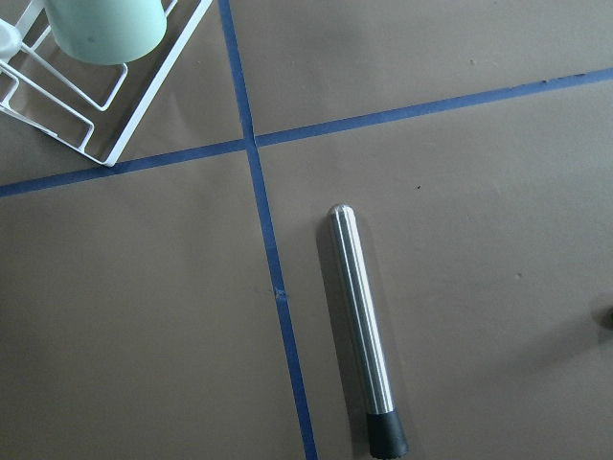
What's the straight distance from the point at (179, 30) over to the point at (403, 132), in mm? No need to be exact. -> Roughly 215 millimetres.
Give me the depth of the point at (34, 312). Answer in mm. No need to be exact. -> Roughly 378 millimetres.
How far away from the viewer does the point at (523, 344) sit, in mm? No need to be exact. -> Roughly 382 millimetres.
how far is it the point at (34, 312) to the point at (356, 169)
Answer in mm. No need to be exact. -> Roughly 301 millimetres.
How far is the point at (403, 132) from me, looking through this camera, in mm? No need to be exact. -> Roughly 388 millimetres.
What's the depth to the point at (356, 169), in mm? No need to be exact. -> Roughly 387 millimetres.
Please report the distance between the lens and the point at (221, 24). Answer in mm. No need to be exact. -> Roughly 391 millimetres.
